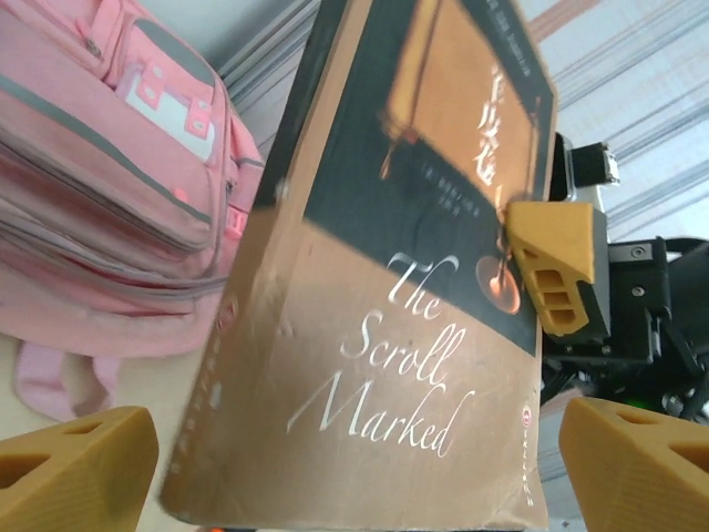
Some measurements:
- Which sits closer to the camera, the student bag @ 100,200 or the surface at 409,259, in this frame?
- The surface at 409,259.
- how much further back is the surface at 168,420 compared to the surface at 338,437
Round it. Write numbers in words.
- Twenty-four centimetres.
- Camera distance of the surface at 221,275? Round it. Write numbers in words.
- Forty-three centimetres.
